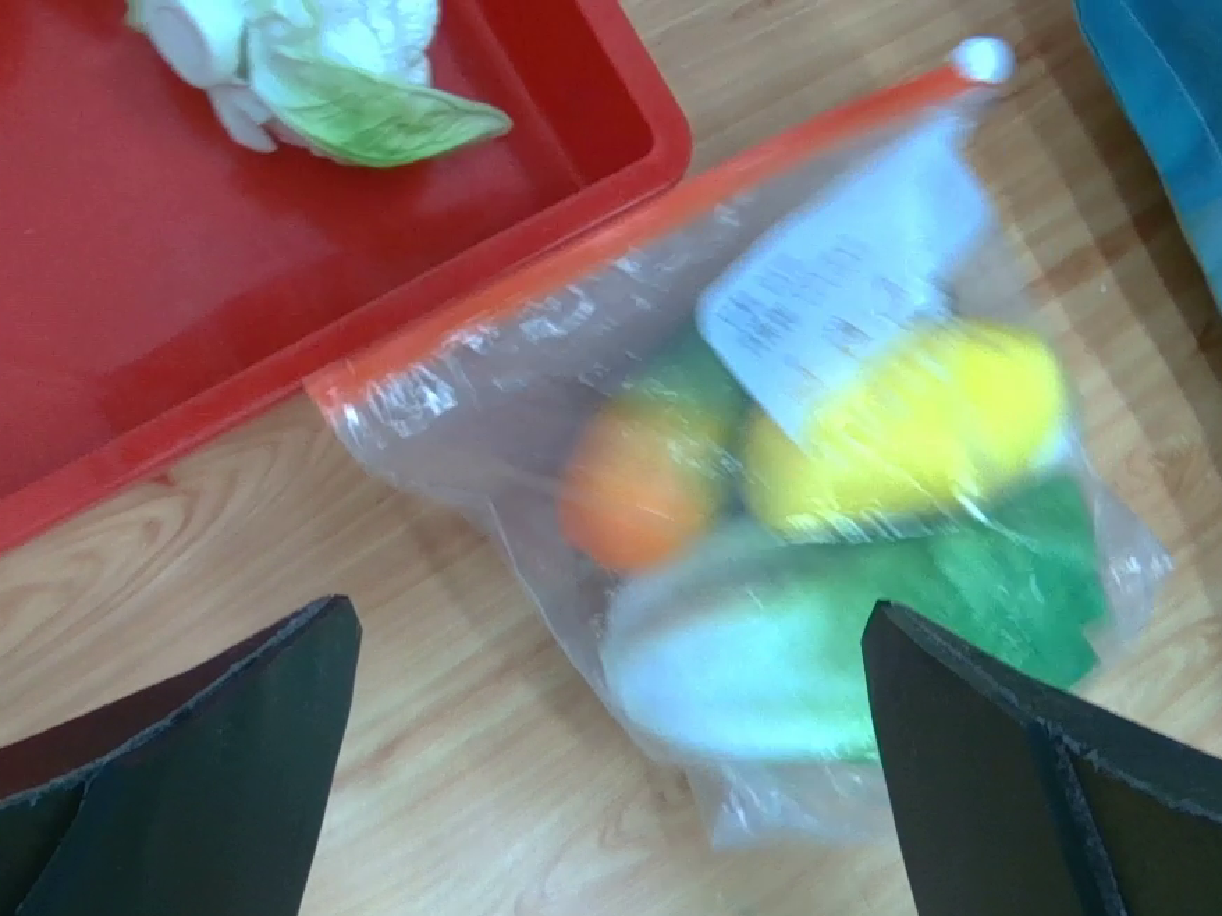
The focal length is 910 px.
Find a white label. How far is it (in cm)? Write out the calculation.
Position in the image: (828, 290)
Edge pixels: (804, 206), (912, 322)
Apparent size = sqrt((912 - 804)**2 + (322 - 206)**2) = 158 px
True size ~ 5.1 cm
Distance = focal length * true size / apparent size = 910 * 5.1 / 158 = 29.4 cm
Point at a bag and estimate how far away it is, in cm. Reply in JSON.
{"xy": [735, 412], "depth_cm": 30.0}
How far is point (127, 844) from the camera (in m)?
0.079
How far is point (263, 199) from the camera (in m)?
0.354
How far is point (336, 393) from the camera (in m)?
0.283
